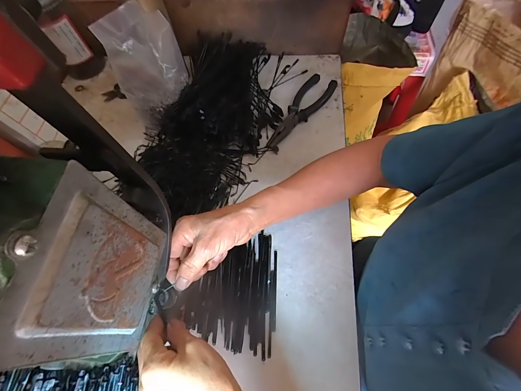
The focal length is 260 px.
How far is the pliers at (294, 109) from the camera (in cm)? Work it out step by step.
Edges: (335, 80), (267, 147)
Physical span parallel to the image plane ≈ 17.2 cm
Apparent span = √((335 − 267)² + (147 − 80)²) = 95 px
Distance = focal length × physical span / apparent span = 260 × 17.2 / 95 = 47.1 cm
